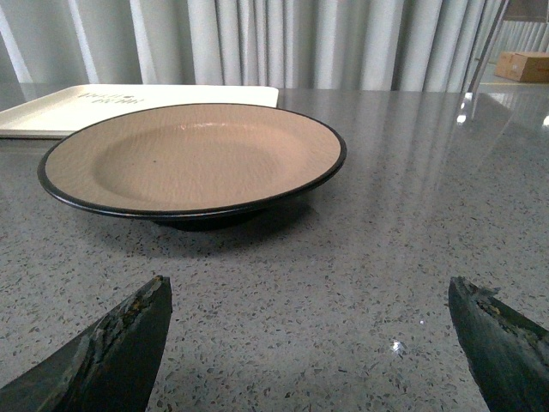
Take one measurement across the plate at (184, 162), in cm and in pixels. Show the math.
Actual span ≈ 20.8 cm
Edges: (41, 162), (342, 162)
Apparent span = 342 − 41 = 301 px
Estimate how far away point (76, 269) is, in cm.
21.2
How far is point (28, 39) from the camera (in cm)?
68.9
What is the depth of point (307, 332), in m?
0.170
